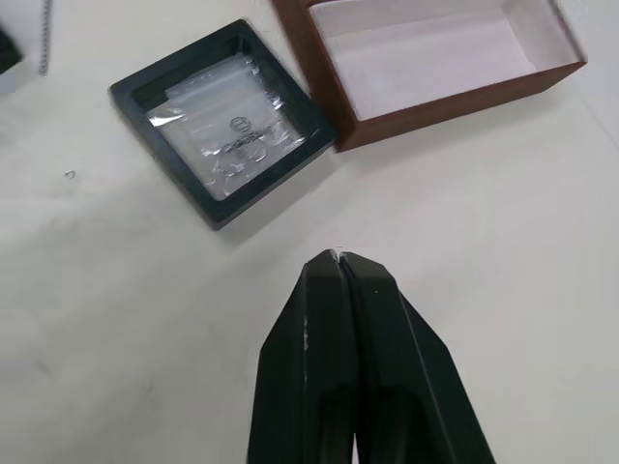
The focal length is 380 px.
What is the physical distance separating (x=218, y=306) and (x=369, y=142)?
0.106m

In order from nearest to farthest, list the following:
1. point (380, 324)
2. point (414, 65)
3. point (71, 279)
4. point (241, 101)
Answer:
point (380, 324), point (71, 279), point (241, 101), point (414, 65)

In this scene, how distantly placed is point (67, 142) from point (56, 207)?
0.027 meters

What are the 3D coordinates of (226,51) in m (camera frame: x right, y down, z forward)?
(-0.036, -0.080, 0.168)

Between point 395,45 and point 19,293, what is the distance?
0.207m

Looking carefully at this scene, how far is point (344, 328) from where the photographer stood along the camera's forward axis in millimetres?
67

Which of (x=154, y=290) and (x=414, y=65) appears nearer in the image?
(x=154, y=290)

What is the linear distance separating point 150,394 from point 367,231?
11.2cm

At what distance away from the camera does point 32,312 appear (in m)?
0.133

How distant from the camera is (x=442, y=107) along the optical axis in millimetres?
178

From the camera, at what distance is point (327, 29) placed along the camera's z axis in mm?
192

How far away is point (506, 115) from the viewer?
0.720 feet

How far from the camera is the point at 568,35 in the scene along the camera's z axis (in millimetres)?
204

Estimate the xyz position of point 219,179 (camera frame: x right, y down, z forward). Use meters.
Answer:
(-0.036, -0.021, 0.154)

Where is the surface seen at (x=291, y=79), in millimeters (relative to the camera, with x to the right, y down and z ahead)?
(-7, -67, 169)

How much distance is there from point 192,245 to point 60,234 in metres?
0.048

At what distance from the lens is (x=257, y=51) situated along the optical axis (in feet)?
0.550

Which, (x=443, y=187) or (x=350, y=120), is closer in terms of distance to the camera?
(x=350, y=120)

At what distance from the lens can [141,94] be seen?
0.497ft

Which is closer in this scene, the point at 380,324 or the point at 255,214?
the point at 380,324

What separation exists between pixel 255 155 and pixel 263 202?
2.1 centimetres

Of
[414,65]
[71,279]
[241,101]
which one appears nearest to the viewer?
[71,279]

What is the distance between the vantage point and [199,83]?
16.5cm
